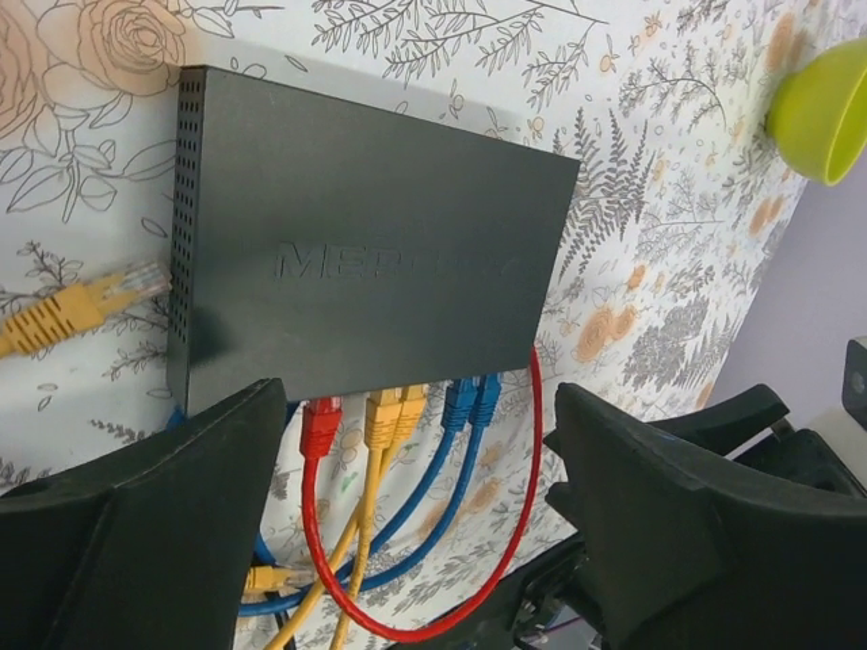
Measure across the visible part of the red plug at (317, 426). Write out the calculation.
True span ~ 1.4 cm
Endpoints: (302, 425), (337, 429)
Span in the image = sqrt((337 - 302)**2 + (429 - 425)**2) = 35 px
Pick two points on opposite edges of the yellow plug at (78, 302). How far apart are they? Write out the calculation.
True span ~ 1.3 cm
Endpoints: (72, 286), (89, 329)
Span in the image = sqrt((89 - 72)**2 + (329 - 286)**2) = 46 px
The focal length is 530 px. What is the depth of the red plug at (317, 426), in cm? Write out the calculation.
Distance = focal length * true span / span in the image = 530 * 1.4 / 35 = 21.2 cm
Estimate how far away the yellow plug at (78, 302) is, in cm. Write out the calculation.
Distance = focal length * true span / span in the image = 530 * 1.3 / 46 = 15.0 cm
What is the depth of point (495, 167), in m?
0.200
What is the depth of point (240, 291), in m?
0.156
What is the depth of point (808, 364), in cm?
63.5
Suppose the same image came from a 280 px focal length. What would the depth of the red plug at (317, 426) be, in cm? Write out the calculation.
Distance = focal length * true span / span in the image = 280 * 1.4 / 35 = 11.2 cm
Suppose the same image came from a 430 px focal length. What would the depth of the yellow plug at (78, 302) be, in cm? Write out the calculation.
Distance = focal length * true span / span in the image = 430 * 1.3 / 46 = 12.2 cm
